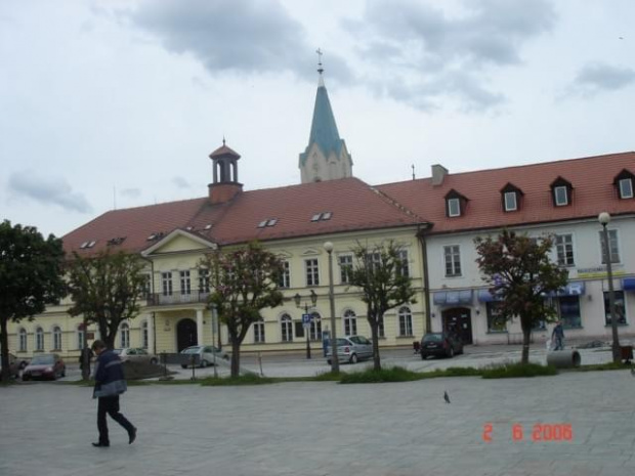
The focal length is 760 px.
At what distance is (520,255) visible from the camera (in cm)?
2356

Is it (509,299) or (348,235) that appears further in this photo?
(348,235)

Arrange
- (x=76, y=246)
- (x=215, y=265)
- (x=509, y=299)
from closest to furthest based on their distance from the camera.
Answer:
(x=509, y=299) < (x=215, y=265) < (x=76, y=246)

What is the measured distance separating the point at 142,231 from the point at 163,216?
2.06 m

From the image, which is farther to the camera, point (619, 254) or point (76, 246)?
point (76, 246)

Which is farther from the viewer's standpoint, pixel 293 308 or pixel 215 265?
pixel 293 308

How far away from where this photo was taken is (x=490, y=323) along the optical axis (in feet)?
148

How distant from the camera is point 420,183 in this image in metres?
52.8

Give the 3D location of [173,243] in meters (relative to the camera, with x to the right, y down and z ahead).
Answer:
(-10.43, 0.37, 54.84)

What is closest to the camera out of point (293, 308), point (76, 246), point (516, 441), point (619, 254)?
point (516, 441)

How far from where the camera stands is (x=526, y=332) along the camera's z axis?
2392 cm

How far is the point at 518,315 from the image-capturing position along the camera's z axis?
81.6ft

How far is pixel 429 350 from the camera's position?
3741 cm

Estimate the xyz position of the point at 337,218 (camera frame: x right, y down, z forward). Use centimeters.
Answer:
(133, -130, 5044)

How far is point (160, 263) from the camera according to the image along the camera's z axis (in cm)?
5566

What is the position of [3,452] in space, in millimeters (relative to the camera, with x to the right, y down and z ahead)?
(-5150, 3528, 12414)

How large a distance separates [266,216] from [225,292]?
25.8 meters

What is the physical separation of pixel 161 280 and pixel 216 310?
1089 inches

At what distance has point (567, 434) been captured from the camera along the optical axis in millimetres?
11266

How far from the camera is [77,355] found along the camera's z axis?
59.1 meters

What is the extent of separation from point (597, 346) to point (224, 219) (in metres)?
29.0

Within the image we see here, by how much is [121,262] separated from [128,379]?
17.5 feet

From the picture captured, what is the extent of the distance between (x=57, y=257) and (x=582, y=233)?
29.0 metres
